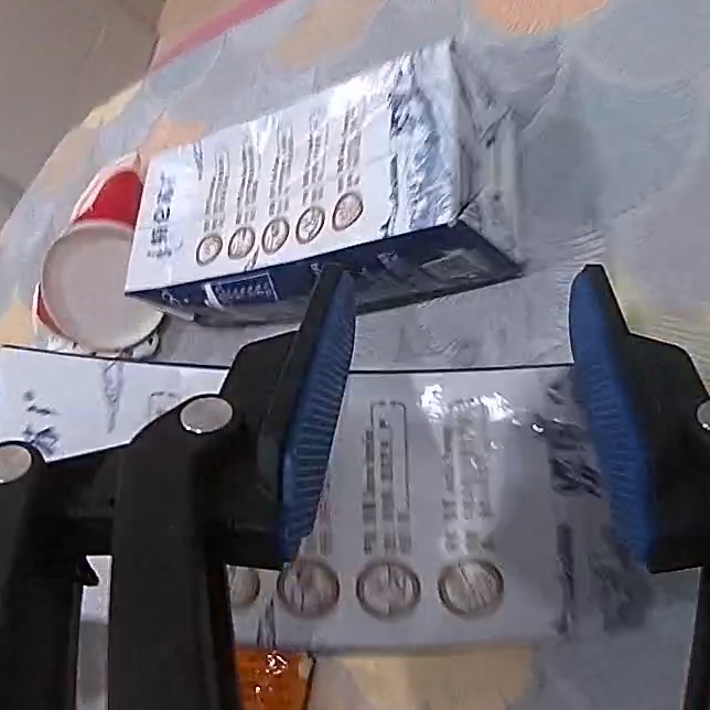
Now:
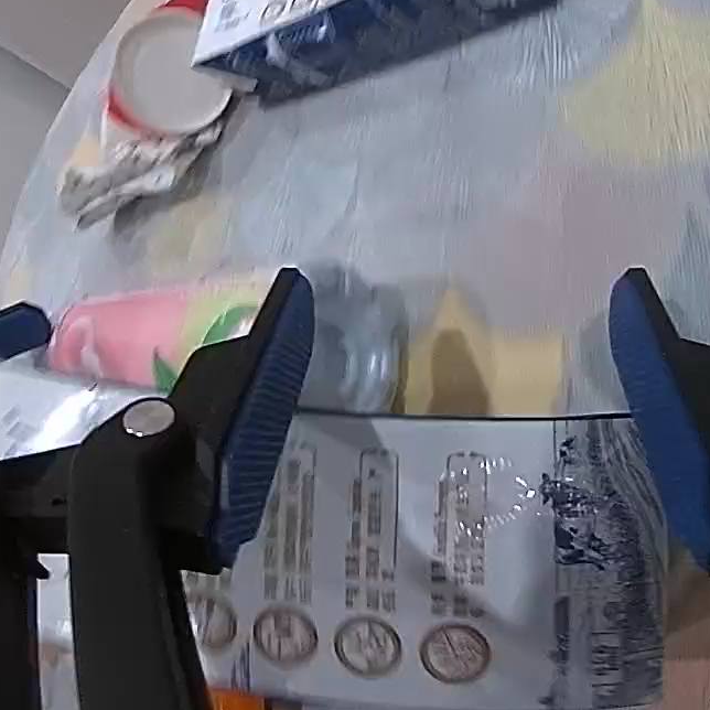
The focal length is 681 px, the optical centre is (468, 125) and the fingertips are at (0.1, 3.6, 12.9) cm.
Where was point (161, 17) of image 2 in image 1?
[88, 228]
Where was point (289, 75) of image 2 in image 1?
[229, 315]
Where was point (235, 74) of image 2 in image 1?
[170, 306]
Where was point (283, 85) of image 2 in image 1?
[224, 318]
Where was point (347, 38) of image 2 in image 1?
[291, 297]
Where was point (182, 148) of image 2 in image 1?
[117, 357]
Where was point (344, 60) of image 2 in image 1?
[288, 308]
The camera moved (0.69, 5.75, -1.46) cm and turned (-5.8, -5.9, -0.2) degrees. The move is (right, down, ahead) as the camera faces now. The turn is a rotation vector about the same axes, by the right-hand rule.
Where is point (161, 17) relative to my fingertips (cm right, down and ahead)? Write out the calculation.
Same point in image 1: (88, 228)
Lens distortion: too large to triangulate
Estimated depth: about 24.4 cm
Right of the camera: about -11.9 cm
Down from the camera: about -4.2 cm
From the fingertips = (right, down, depth) - fingertips = (-11.9, -4.2, 24.4) - (0.1, 3.6, 12.9) = (-12.0, -7.8, 11.5) cm
Would closing now pinch that exact spot? no
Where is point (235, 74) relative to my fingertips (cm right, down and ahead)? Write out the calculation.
Same point in image 1: (170, 306)
Lens distortion: too large to triangulate
Estimated depth: about 23.9 cm
Right of the camera: about -8.5 cm
Down from the camera: about -1.9 cm
From the fingertips = (right, down, depth) - fingertips = (-8.5, -1.9, 23.9) - (0.1, 3.6, 12.9) = (-8.6, -5.5, 11.0) cm
Would closing now pinch that exact spot? no
